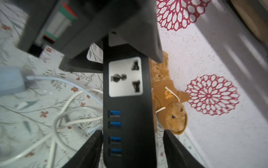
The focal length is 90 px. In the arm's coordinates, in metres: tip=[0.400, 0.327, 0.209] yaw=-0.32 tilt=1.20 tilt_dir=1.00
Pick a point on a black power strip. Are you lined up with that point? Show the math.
Black power strip: pixel (127, 102)
Where the gripper would land if lowered straight down: (133, 135)
Gap right in the image ~ -0.019 m
Gap up in the image ~ 0.022 m
Image right, in the arm's axes = (cos(yaw), sin(yaw)) = (cos(-0.32), sin(-0.32)) = (0.949, -0.315)
Image up, in the arm's axes = (-sin(yaw), cos(yaw)) = (0.315, 0.949)
Move = gap right * image right + gap up * image up = -0.019 * (0.949, -0.315) + 0.022 * (0.315, 0.949) = (-0.011, 0.027) m
Goal = tip + move = (0.400, 0.327) + (-0.011, 0.027) = (0.389, 0.354) m
Length of the move = sqrt((-0.011)**2 + 0.027**2) = 0.029 m
Lined up (within 0.02 m)? 0.029 >= 0.02, so no
